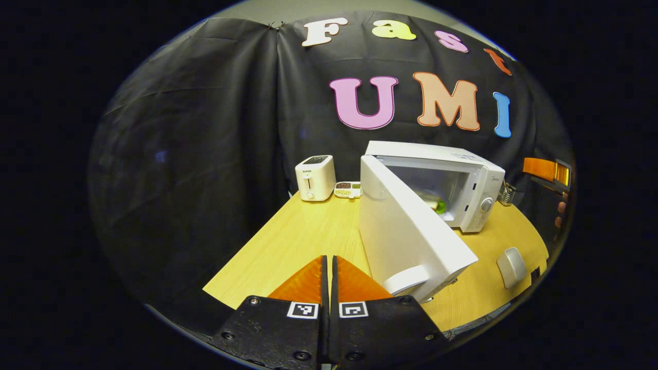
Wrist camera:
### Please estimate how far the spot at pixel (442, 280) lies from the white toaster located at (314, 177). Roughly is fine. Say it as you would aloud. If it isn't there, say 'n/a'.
Fifty-four centimetres

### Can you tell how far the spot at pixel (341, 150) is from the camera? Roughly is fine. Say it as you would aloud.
Seventy-six centimetres

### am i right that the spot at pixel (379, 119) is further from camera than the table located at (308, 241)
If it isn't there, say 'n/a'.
Yes

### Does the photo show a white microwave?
Yes

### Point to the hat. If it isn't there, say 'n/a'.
n/a

